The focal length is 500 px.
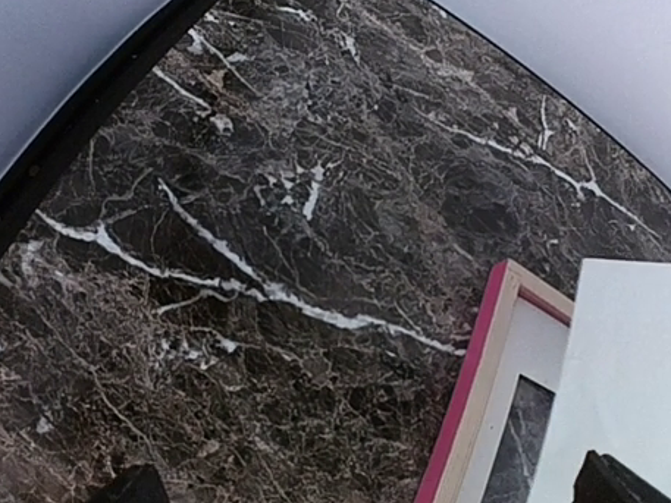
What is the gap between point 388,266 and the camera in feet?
1.013

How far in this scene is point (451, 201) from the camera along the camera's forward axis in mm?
345

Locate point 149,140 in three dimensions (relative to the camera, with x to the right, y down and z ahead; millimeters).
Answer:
(-110, -65, 278)

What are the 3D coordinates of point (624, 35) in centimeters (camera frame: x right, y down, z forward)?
(27.1, -20.2, 39.0)

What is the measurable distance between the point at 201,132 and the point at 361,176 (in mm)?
106

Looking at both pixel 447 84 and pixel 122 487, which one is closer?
pixel 122 487

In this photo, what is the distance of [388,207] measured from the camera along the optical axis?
1.064 ft

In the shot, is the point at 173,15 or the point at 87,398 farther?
the point at 173,15

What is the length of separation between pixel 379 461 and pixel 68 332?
0.178m

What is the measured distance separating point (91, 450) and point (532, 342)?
0.892ft

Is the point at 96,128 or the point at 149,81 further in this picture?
the point at 149,81

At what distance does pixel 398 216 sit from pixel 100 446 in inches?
8.80

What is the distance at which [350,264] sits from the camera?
0.982 feet

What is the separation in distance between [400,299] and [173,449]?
157 mm

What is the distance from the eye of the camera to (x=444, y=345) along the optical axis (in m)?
0.304

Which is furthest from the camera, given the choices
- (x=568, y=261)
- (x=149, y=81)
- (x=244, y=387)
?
(x=568, y=261)

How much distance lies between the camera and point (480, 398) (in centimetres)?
27.7

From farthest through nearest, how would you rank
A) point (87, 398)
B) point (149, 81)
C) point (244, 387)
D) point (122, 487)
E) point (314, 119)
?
point (314, 119) → point (149, 81) → point (244, 387) → point (87, 398) → point (122, 487)

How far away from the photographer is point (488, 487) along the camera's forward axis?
28.0 cm

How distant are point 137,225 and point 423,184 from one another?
0.623 feet

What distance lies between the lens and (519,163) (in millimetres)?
388

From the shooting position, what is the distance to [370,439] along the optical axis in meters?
0.266

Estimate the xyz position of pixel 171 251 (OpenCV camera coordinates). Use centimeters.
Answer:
(-8.9, 0.0, 26.2)
